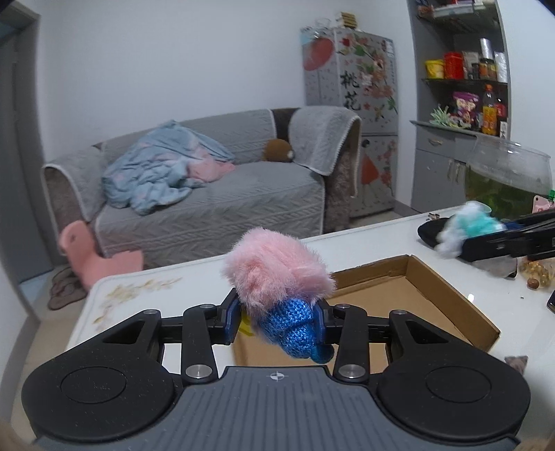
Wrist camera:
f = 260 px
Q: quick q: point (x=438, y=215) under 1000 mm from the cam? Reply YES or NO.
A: YES
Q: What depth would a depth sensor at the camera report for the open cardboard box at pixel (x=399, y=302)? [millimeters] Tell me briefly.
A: Approximately 378 mm.
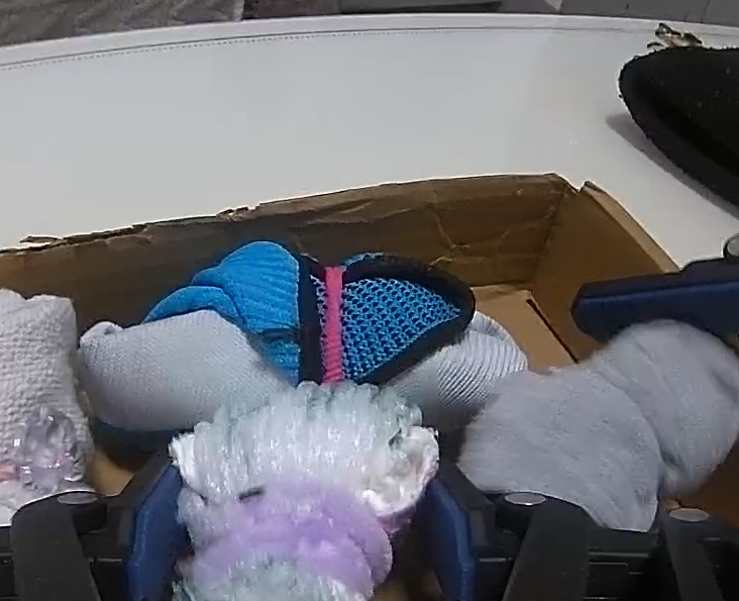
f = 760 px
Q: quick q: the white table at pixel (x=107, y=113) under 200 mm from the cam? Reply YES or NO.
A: NO
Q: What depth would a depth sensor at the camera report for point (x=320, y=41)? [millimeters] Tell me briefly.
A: Approximately 359 mm.
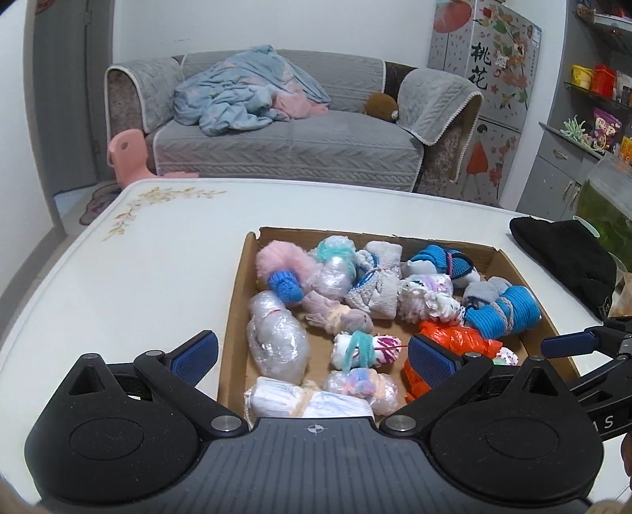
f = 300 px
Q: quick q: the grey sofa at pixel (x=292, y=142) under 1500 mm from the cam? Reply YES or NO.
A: YES
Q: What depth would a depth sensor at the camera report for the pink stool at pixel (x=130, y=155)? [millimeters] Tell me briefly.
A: Approximately 901 mm.
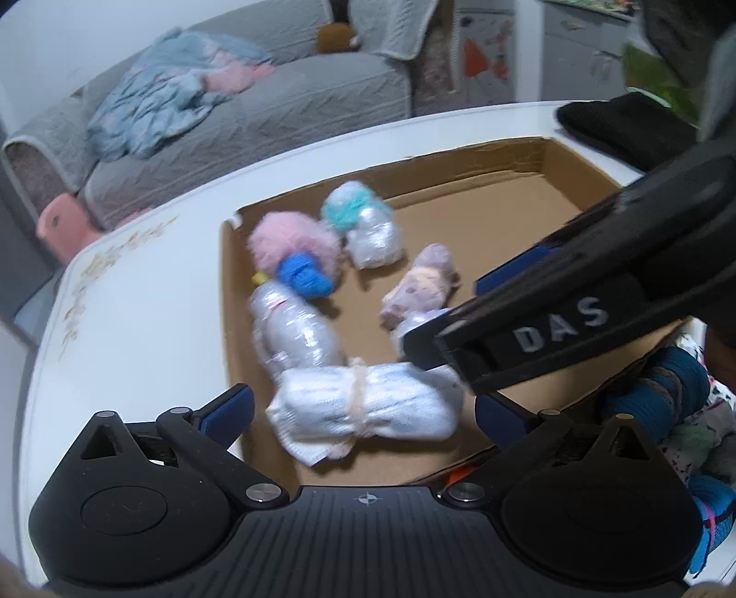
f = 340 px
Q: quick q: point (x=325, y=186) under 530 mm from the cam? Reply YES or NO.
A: YES
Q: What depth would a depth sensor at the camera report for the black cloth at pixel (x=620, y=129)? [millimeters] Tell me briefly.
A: Approximately 306 mm.
